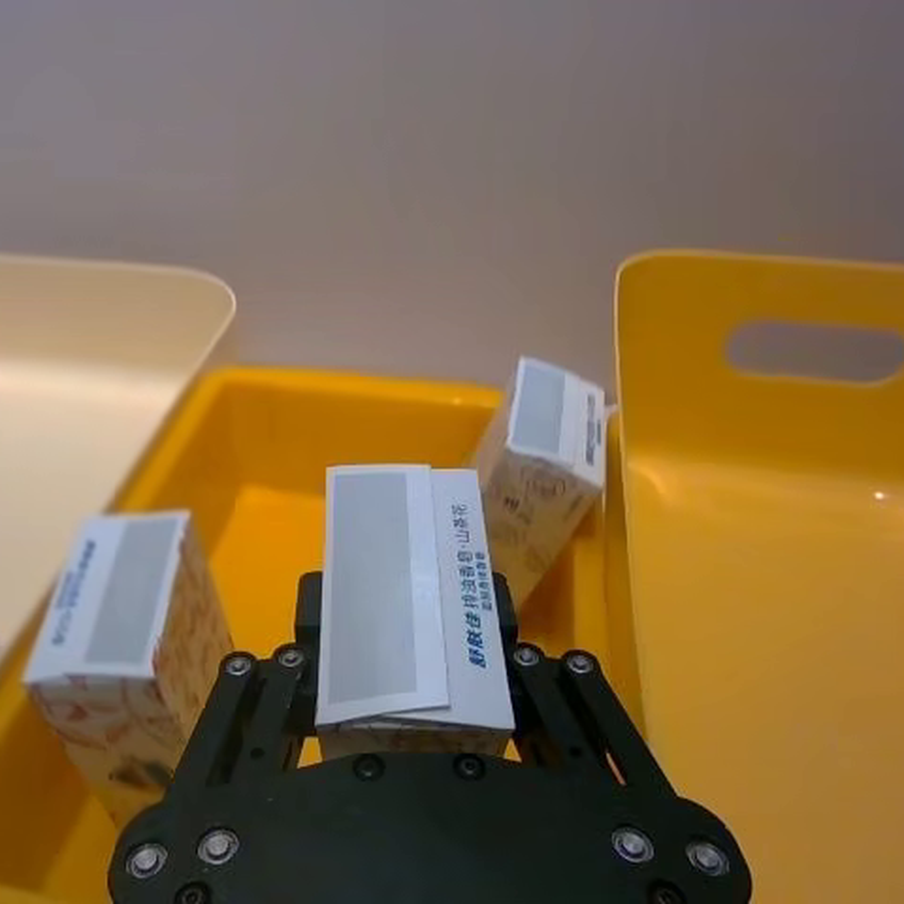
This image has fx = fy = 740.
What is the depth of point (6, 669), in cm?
22.1
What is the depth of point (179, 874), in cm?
10.1
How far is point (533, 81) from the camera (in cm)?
35.2
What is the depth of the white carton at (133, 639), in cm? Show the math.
Physical size ≈ 7.7 cm
Edges: (77, 766), (188, 516)
Apparent size = √((188 - 77)² + (766 - 516)²) = 274 px
Distance = focal length × physical size / apparent size = 740 × 7.7 / 274 = 20.8 cm
